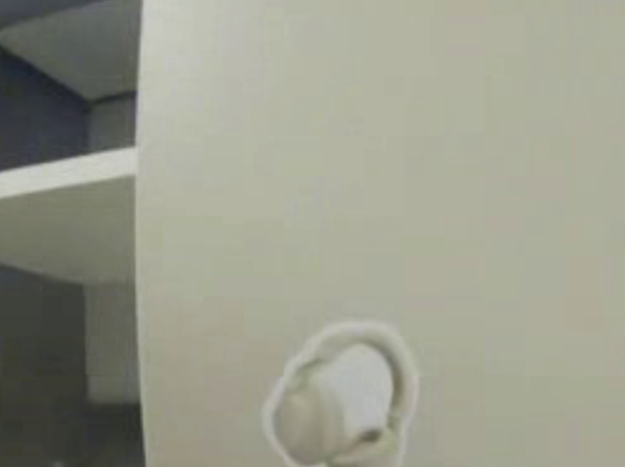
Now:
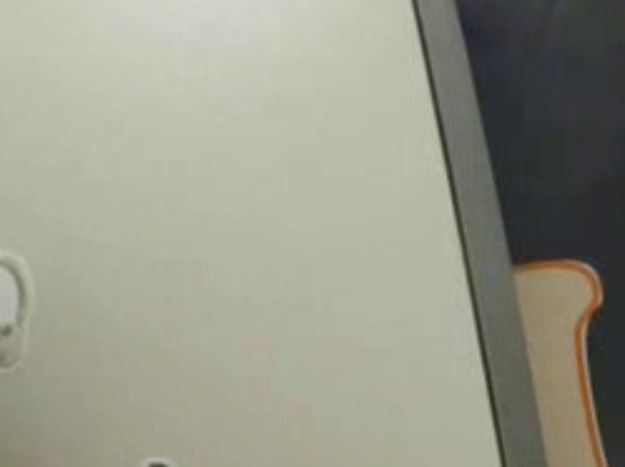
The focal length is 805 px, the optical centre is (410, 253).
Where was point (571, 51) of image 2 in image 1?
out of view
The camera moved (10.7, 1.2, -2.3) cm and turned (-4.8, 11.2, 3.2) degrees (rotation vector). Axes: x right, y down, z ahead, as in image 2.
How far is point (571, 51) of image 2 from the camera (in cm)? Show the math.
In image 1: out of view, so can't triangulate
Estimated depth ~ 69.0 cm
